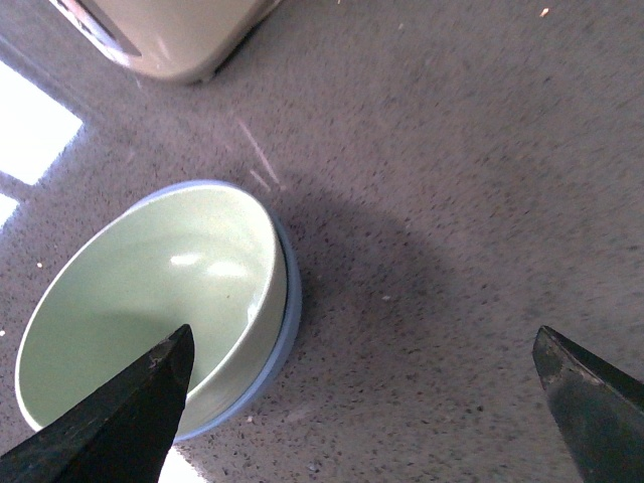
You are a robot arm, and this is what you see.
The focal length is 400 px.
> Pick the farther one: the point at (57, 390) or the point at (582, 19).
the point at (582, 19)
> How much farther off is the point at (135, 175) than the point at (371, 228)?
about 0.081 metres
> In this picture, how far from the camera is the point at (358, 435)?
about 0.209 metres
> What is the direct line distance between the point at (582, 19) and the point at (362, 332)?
about 0.246 metres
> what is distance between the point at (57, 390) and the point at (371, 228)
about 0.183 metres
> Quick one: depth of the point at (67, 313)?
about 0.205 metres
